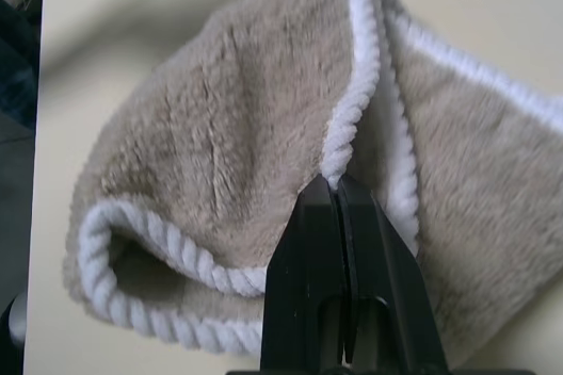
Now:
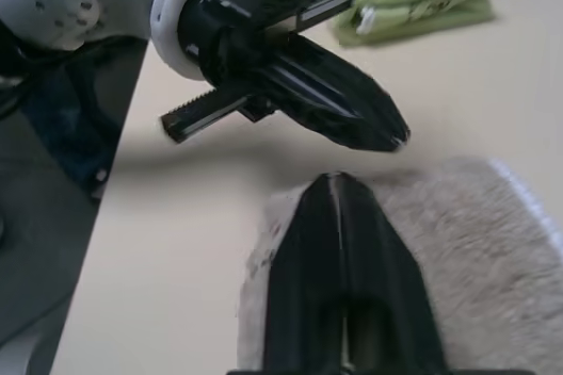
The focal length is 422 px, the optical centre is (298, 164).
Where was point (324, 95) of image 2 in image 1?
moved
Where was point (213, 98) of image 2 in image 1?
moved
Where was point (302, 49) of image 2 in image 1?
out of view
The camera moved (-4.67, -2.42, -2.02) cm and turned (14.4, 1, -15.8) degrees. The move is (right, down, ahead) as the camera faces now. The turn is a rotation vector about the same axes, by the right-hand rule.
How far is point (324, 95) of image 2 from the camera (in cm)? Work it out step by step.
Same point in image 1: it moved, so can't triangulate
Estimated depth: about 19.3 cm
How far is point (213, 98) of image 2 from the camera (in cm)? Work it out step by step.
Same point in image 1: it moved, so can't triangulate
Estimated depth: about 20.8 cm
